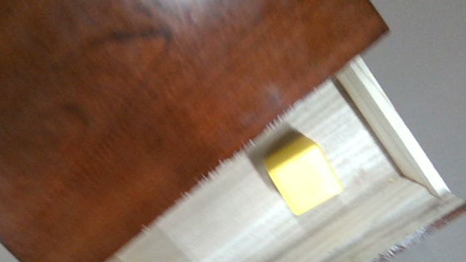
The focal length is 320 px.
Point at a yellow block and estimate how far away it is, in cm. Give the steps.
Pixel: (300, 170)
Endpoints: (286, 146), (320, 204)
Size in the image = sqrt((320 - 286)**2 + (204 - 146)**2) = 67 px
Actual size ~ 6.1 cm
Distance from the camera = focal length * actual size / size in the image = 320 * 6.1 / 67 = 29.1 cm
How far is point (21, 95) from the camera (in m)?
0.249
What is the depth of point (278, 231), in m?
0.354
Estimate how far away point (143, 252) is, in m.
0.371
